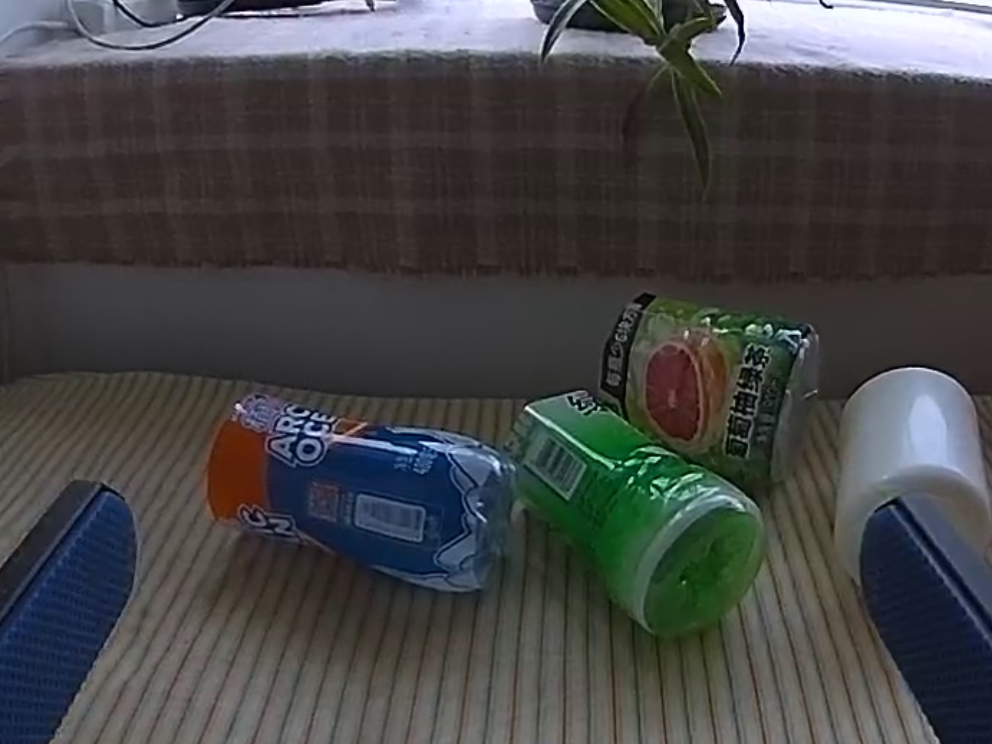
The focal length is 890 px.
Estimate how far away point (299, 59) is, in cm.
50.3
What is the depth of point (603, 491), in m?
0.343
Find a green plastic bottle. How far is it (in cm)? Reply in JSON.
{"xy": [666, 533], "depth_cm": 30.8}
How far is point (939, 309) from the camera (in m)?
0.537
